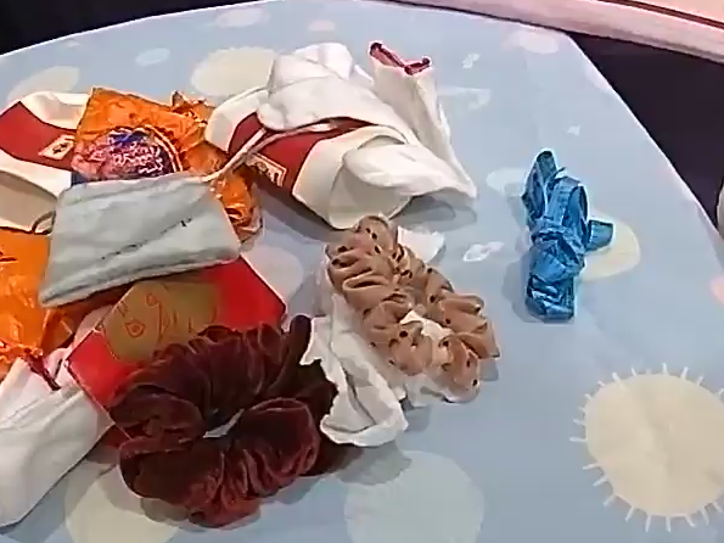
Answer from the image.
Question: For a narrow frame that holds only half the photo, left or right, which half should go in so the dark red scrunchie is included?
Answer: left

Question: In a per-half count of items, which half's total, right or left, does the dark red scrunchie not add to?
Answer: right

